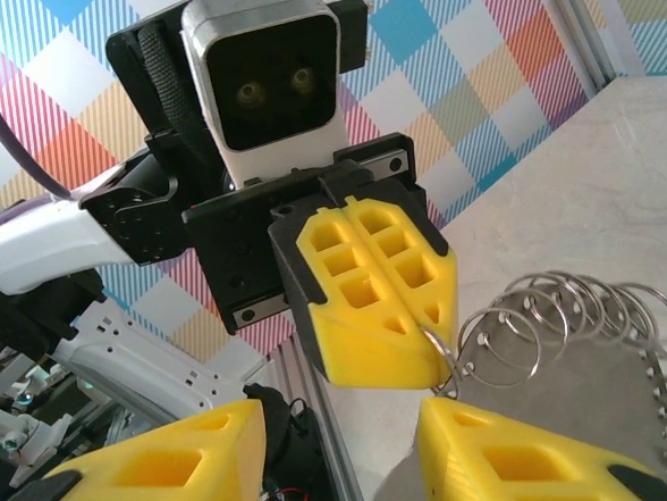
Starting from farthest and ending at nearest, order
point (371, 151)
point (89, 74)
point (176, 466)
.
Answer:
1. point (89, 74)
2. point (371, 151)
3. point (176, 466)

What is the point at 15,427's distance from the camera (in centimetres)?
117.3

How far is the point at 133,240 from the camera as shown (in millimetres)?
278

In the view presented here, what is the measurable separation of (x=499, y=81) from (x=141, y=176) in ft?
2.30

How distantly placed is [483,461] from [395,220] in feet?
0.31

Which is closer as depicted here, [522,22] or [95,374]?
[95,374]

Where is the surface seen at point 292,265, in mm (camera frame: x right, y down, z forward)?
(-13, 5, 137)

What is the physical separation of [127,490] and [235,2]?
0.12m

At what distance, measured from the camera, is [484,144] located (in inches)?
32.10

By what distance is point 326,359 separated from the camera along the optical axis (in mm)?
137

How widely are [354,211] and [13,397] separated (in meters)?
1.38

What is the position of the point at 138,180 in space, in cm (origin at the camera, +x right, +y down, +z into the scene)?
(-11.9, -4.3, 27.1)

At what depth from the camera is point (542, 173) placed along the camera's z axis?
0.70 meters

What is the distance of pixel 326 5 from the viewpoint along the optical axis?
0.13m

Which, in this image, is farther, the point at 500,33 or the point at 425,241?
the point at 500,33

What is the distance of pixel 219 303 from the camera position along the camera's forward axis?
0.18 metres

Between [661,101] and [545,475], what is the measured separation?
2.497 ft

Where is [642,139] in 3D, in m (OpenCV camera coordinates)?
(0.426, -0.153, 0.609)

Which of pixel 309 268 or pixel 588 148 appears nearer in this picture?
pixel 309 268

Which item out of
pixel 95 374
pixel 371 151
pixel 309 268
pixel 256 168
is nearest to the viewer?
pixel 309 268

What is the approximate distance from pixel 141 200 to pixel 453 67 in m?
0.65

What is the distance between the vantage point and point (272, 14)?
4.92 inches

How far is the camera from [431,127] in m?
0.78
